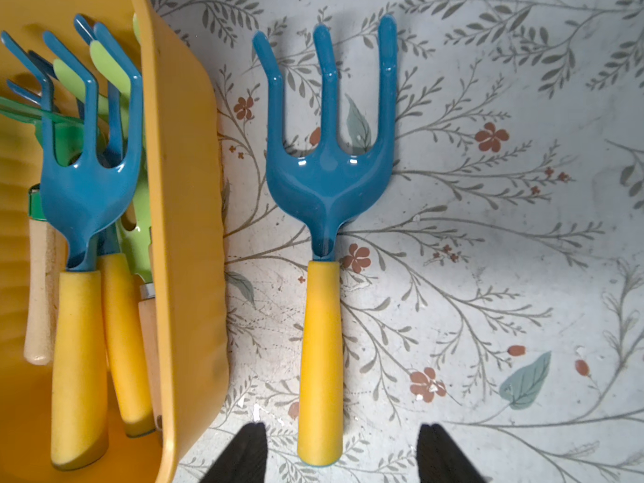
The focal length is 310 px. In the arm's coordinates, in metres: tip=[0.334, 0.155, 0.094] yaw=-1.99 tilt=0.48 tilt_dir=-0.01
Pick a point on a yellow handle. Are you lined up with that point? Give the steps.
Yellow handle: pixel (319, 438)
Where the gripper would land: (379, 352)
Offset right in the image ≈ -0.029 m
Offset up in the image ≈ -0.038 m
Image right, in the arm's axes = (cos(yaw), sin(yaw)) = (cos(-1.99), sin(-1.99)) = (-0.407, -0.913)
Image up, in the arm's axes = (-sin(yaw), cos(yaw)) = (0.913, -0.407)
Move = offset right × image right + offset up × image up = -0.029 × (-0.407, -0.913) + (-0.038) × (0.913, -0.407) = (-0.023, 0.042) m
New position = tip + move = (0.334, 0.155) + (-0.023, 0.042) = (0.311, 0.197) m
Length of the move = √((-0.023)² + 0.042²) = 0.048 m
Lined up (within 0.02 m)? 0.048 ≥ 0.02, so no
